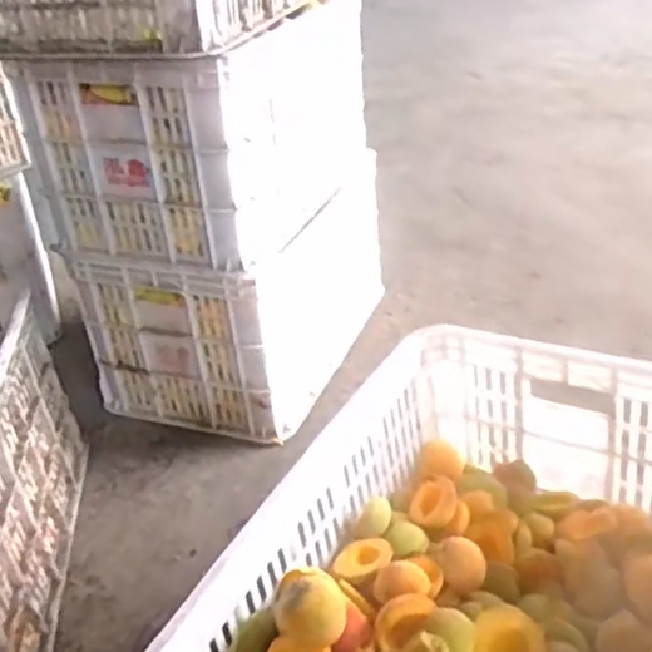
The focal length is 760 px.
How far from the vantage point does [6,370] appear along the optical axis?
34.42 inches

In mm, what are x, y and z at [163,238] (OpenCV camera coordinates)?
(-216, -116, 1017)

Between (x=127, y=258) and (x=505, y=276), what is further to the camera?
(x=505, y=276)

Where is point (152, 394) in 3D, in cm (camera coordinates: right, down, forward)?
(-26.1, 10.3, 115.4)

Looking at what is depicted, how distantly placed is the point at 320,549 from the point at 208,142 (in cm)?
47.7

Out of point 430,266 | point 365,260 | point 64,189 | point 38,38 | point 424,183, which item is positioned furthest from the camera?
point 424,183

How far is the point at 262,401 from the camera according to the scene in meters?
1.071

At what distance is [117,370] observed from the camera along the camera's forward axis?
3.845 ft

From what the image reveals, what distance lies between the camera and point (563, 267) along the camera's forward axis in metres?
1.315

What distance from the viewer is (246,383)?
3.500 feet

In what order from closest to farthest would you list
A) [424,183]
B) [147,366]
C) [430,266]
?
1. [147,366]
2. [430,266]
3. [424,183]

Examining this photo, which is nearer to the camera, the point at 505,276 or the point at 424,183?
the point at 505,276

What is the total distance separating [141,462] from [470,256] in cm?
99.5

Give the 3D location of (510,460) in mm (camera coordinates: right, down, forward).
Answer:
(208, 151, 857)

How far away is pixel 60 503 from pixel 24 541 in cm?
13.9

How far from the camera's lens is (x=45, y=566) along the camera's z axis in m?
0.904

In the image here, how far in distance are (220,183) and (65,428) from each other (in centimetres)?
43.2

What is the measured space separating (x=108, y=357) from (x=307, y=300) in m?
0.316

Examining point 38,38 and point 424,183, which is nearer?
point 38,38

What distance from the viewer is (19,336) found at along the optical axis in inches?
36.91

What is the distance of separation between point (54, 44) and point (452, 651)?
75.0cm

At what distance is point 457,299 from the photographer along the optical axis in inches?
65.76

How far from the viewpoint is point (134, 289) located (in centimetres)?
106.7
